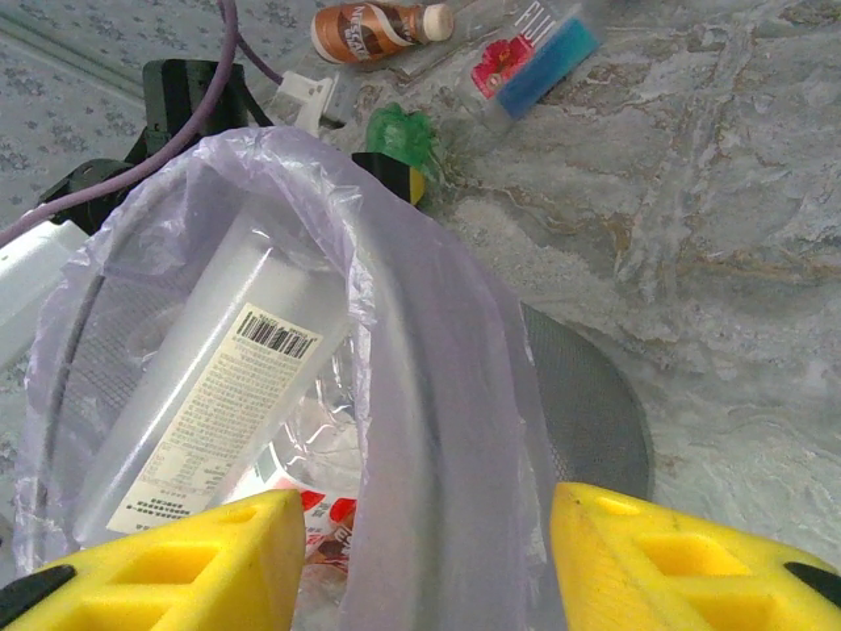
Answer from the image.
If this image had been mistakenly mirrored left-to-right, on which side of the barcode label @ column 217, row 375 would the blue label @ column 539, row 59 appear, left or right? Left.
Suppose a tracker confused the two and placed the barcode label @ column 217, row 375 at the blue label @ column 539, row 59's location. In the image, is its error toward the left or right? Right.
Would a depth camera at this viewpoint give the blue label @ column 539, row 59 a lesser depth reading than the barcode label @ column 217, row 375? No.
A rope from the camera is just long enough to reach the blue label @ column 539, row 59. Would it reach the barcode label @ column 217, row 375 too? Yes.
